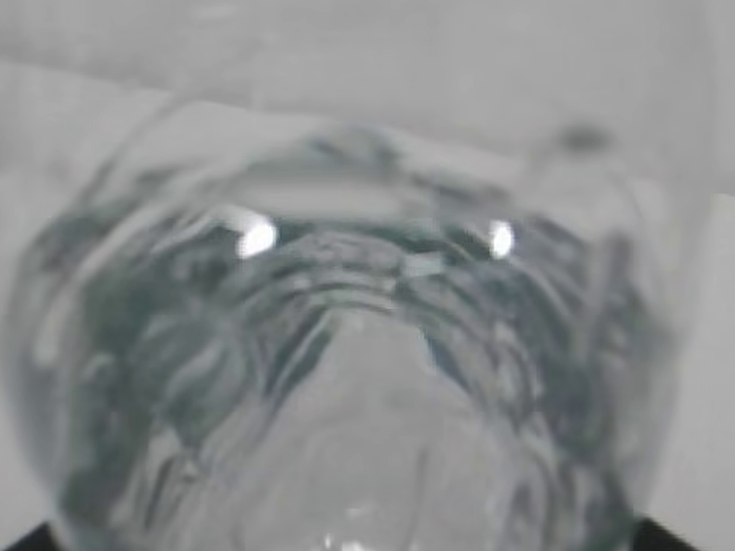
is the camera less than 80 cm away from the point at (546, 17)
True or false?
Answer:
true
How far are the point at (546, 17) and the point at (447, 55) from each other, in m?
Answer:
0.048 m
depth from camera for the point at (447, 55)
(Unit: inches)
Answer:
14.4 in
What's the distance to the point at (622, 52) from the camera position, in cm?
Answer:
36.1 cm
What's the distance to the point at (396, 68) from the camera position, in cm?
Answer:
36.9 cm
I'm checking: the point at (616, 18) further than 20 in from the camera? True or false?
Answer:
false
